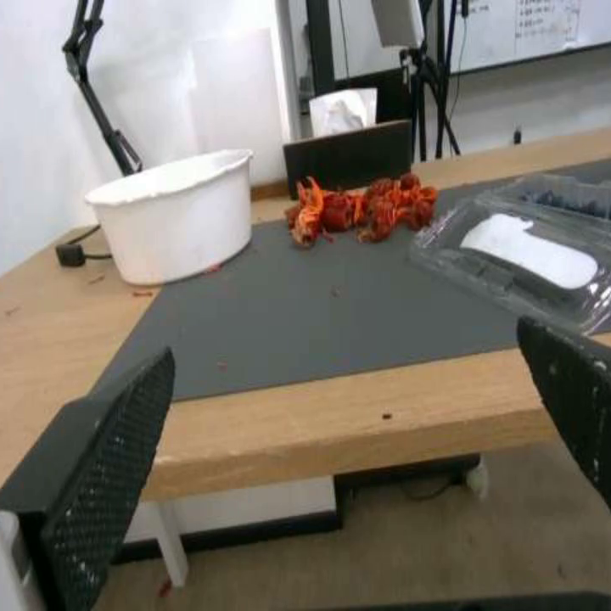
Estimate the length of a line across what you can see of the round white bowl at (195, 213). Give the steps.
True size ≈ 18.4 cm
Endpoints: (107, 242), (250, 196)
Apparent size = √((250 − 107)² + (242 − 196)²) = 150 px
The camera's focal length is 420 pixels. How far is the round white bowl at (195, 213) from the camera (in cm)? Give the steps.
Depth = focal length × true size / apparent size = 420 × 18.4 / 150 = 51.5 cm
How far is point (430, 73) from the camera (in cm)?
198.8
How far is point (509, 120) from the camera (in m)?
2.773
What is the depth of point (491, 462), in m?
1.283
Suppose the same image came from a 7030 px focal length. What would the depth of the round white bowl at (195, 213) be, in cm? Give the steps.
Depth = focal length × true size / apparent size = 7030 × 18.4 / 150 = 862.3 cm
